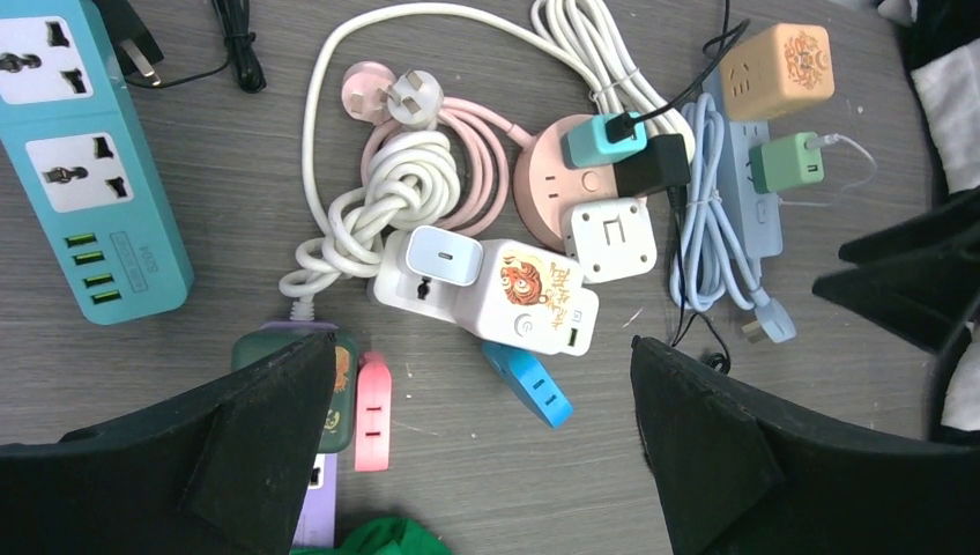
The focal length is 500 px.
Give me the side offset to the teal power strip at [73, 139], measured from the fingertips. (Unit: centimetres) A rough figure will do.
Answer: 19 centimetres left
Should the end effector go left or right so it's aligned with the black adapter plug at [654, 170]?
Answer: right
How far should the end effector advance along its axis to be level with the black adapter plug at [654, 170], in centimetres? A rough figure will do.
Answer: about 19 centimetres
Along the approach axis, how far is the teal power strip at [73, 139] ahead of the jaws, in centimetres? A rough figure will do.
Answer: about 12 centimetres
